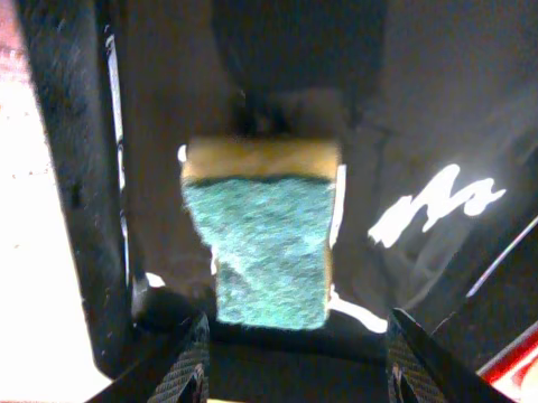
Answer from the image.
Input: To center the gripper on the green-faced yellow sponge seen at [271, 252], go left or right?
A: right
B: left
Output: B
Input: How far forward, along the gripper's axis, is the green-faced yellow sponge seen at [271, 252] from the tips of the jaws?
A: 465 millimeters
B: 53 millimeters
C: 109 millimeters
D: 225 millimeters
Output: B
